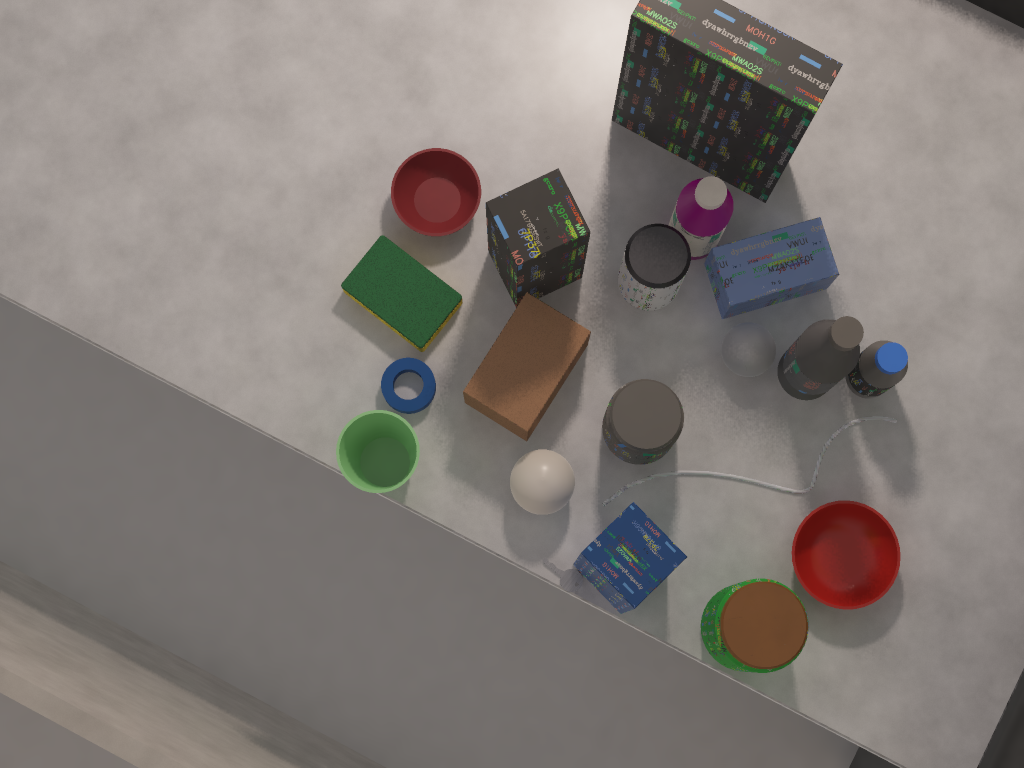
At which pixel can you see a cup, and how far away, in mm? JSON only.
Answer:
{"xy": [377, 451], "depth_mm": 1817}

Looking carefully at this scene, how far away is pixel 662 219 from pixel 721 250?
10.3 centimetres

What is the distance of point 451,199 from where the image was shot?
185.9 centimetres

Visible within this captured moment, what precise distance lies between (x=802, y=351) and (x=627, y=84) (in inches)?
12.58

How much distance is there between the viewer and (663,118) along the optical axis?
70.10 inches

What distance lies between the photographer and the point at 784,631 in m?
1.640

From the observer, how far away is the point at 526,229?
64.82 inches

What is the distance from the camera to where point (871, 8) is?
1895 mm

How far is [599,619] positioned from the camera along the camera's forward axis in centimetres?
244.2

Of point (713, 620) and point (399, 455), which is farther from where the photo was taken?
point (399, 455)

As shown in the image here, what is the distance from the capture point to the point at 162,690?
1.966 metres

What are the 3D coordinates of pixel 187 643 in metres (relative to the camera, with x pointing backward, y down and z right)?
(-2.437, 0.363, -0.454)

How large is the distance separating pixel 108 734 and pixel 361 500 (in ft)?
3.143

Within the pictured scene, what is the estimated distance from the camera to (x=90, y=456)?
2.477 metres

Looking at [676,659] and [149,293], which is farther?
[676,659]

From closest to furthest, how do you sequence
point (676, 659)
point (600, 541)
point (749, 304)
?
point (600, 541) → point (749, 304) → point (676, 659)

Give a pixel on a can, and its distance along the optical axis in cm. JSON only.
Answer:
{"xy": [653, 266], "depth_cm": 172.7}

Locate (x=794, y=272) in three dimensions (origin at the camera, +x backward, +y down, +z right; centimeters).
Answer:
(-177.7, -11.4, 28.8)

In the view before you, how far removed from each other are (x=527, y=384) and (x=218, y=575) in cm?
86.4
